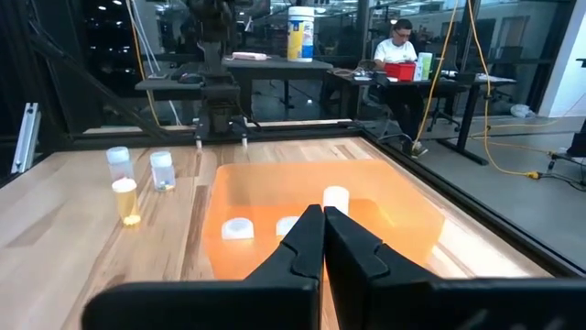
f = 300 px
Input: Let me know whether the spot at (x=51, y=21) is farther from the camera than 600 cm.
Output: nope
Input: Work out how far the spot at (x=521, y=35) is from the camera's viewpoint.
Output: ~379 cm
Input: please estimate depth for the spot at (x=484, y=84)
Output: ~299 cm
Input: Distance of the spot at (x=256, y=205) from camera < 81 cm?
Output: yep
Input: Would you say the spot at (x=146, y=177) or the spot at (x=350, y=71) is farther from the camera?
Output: the spot at (x=350, y=71)
